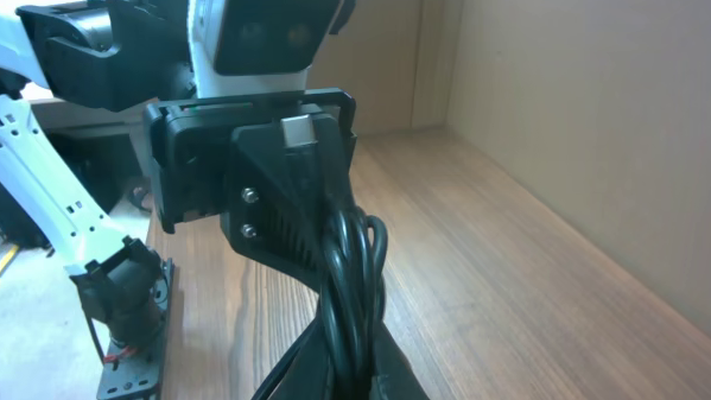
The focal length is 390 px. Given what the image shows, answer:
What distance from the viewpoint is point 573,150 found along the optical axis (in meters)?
0.728

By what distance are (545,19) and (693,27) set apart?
10.44 inches

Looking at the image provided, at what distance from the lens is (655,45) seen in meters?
0.552

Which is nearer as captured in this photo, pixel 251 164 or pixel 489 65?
pixel 251 164

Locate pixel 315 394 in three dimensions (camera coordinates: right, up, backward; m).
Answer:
(-0.006, -0.031, -0.061)

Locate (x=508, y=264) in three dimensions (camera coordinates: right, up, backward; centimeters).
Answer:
(26.7, -11.2, -67.2)

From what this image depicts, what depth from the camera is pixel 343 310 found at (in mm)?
85

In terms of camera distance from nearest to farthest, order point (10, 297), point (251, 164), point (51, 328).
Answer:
point (251, 164) → point (51, 328) → point (10, 297)

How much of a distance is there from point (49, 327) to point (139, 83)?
5.934ft

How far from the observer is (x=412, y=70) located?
1.026m

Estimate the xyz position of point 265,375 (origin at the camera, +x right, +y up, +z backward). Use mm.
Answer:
(-118, -230, -504)

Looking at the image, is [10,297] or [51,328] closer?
[51,328]

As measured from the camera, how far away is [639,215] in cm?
63.0

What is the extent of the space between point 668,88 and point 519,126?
318 mm

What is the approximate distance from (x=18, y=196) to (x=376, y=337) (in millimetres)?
470

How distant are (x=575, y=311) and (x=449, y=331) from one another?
0.665ft

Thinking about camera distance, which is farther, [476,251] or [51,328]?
[51,328]

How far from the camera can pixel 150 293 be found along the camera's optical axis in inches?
19.28

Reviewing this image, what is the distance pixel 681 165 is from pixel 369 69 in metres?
0.681

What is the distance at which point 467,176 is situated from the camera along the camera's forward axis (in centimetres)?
91.4

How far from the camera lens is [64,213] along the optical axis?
409 millimetres

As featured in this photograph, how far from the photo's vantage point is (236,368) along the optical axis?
1.684ft

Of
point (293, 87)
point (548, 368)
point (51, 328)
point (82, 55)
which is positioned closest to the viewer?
point (293, 87)
